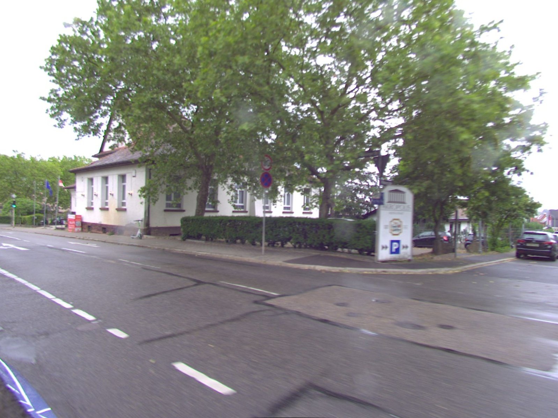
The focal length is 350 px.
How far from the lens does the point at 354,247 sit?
1196cm

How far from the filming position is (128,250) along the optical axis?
1610 cm

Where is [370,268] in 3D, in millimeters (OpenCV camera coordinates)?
(2772, 1748, 10445)

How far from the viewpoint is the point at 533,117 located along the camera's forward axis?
8.79 meters

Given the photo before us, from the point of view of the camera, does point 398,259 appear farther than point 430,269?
Yes

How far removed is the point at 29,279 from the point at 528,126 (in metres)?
13.0

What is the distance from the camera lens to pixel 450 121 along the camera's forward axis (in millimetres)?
7562

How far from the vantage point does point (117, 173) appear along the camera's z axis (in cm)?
2596

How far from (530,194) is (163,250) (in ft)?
50.4

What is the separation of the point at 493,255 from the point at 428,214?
572cm

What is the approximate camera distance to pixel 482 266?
520 inches

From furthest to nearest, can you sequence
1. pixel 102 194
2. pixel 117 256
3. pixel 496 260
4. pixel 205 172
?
pixel 102 194 > pixel 205 172 > pixel 496 260 > pixel 117 256

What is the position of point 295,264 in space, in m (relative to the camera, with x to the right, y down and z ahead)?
(0.53, 1.70, 10.99)

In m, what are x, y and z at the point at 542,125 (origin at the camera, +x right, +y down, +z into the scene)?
(6.64, -2.05, 8.54)

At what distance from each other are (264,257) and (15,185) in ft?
181

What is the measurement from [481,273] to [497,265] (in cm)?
423

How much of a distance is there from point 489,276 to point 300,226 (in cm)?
668

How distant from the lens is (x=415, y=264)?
11495 mm

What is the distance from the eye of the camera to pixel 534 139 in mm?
8591

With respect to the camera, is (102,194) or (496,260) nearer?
(496,260)

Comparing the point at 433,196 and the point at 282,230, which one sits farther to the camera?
the point at 282,230

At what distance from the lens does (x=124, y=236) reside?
24956mm

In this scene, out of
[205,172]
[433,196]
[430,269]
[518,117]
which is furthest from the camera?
[205,172]
